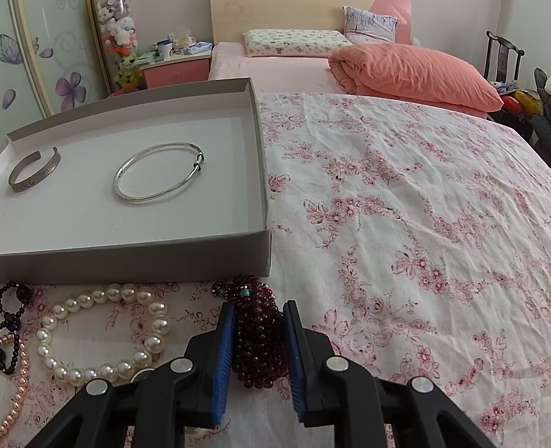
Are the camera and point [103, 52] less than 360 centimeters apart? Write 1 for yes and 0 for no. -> 1
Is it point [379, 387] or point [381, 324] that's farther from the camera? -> point [381, 324]
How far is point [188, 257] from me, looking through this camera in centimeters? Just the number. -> 11.9
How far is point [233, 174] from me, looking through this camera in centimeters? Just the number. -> 19.7
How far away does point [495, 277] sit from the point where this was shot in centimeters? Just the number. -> 14.2
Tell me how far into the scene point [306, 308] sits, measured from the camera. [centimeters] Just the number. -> 13.1
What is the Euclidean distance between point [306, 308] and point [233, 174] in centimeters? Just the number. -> 10.9
